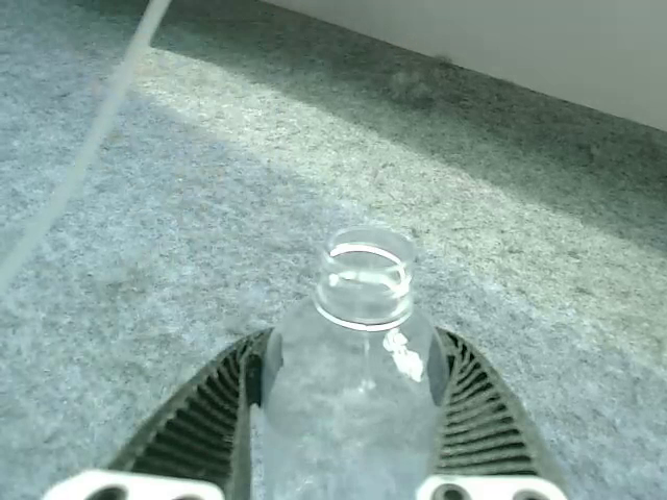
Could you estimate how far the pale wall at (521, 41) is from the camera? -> 407 millimeters.
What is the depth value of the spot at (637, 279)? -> 257 millimeters.
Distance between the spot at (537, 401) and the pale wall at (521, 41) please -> 327 millimeters.
